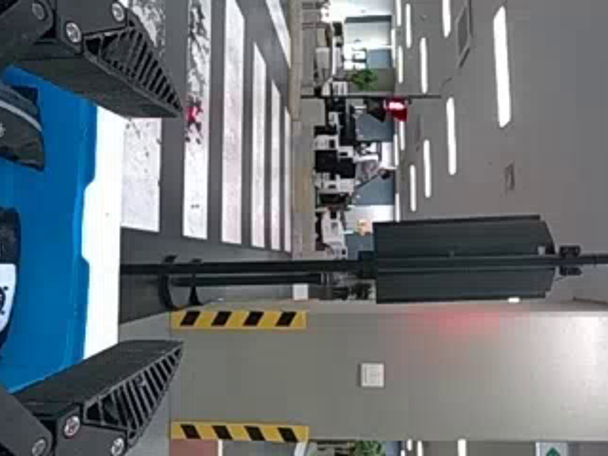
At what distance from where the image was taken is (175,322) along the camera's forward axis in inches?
98.37

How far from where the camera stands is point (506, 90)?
13.045 feet

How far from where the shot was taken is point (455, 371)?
7.440ft

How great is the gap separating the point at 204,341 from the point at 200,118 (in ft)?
5.08

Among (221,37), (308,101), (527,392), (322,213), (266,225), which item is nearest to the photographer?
(527,392)

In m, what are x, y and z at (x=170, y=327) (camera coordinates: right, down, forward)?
(-0.783, 0.588, 2.478)

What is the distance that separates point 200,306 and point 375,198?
18.416 feet

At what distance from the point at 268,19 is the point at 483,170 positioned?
3.19 meters

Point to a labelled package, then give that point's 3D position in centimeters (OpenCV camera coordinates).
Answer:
[2, 276], at (-26.7, 4.3, 38.2)

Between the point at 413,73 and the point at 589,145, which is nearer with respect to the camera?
the point at 589,145

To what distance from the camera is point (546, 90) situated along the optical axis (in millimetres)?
3251

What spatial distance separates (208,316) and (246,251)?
1.65 m

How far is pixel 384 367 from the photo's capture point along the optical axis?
7.596 feet

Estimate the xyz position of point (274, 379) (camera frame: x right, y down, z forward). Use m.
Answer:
(-0.166, 0.869, 2.382)

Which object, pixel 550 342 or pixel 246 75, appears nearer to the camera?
pixel 550 342

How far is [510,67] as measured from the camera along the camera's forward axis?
3.95 metres

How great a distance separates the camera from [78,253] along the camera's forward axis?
0.43 m

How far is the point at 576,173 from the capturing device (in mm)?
2797
